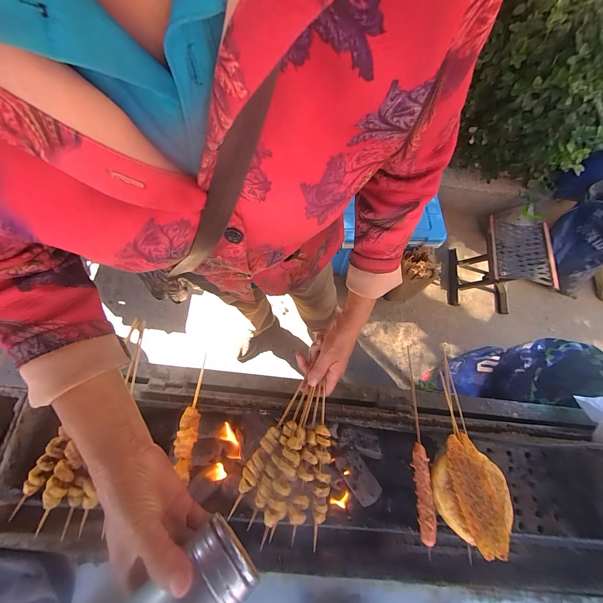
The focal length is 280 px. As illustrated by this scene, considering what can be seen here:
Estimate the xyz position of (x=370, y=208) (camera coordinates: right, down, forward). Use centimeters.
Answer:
(9.4, -12.5, 38.0)

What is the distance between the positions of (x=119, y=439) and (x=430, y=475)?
0.401 metres

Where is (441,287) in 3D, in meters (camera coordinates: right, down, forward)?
(0.698, -0.068, 1.402)

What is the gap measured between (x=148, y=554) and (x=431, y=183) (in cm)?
45.0

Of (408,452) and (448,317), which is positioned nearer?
(408,452)

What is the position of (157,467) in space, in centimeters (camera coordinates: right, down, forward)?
(-13.4, 15.3, 26.0)

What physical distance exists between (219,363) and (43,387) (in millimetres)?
912

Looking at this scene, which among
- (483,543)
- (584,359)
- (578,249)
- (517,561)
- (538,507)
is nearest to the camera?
(483,543)

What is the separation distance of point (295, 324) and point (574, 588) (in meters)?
1.040

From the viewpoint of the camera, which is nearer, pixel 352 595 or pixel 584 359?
pixel 352 595

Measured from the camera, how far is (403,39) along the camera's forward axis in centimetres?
15.7

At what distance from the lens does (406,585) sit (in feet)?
1.284

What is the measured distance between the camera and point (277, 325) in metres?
1.276

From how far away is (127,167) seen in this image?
0.495 feet

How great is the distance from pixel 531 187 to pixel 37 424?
6.175ft

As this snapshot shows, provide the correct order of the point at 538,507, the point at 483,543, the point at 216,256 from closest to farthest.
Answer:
the point at 216,256, the point at 483,543, the point at 538,507

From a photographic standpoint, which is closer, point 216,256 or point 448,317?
point 216,256

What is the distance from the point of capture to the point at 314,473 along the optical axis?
39.6cm

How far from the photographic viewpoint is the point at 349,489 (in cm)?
45.0

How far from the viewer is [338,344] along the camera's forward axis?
0.429 m

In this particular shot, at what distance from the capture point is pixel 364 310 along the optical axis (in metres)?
0.418

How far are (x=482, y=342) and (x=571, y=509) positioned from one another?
3.015 ft

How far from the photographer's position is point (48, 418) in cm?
43.1
